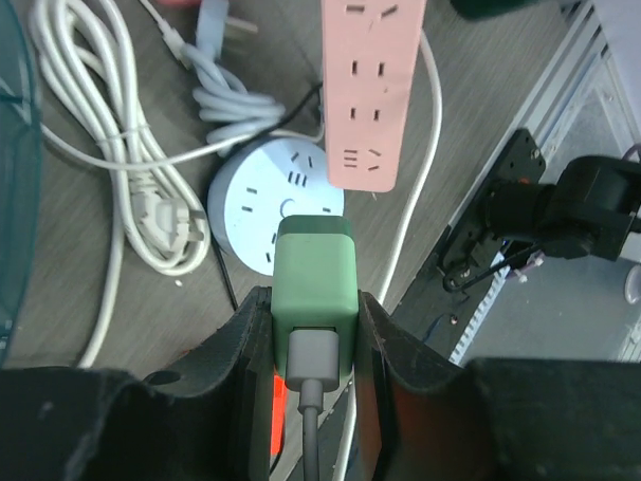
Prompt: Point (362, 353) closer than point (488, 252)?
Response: yes

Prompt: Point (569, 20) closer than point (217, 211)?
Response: no

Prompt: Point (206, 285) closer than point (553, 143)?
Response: yes

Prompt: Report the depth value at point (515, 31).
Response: It's about 45.9cm away.

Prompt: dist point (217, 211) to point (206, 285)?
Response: Estimated: 6.3cm.

